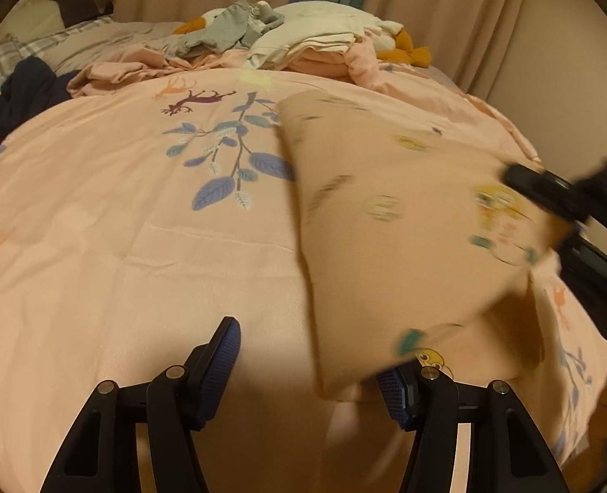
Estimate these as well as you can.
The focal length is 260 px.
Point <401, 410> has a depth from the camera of 6.3 centimeters.
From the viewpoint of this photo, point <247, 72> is 38.1 centimeters away.
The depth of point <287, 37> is 39.7 centimeters.
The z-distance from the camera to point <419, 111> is 46.4 centimeters.
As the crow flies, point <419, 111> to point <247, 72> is 36.3 centimeters.
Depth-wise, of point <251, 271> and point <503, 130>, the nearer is point <251, 271>.
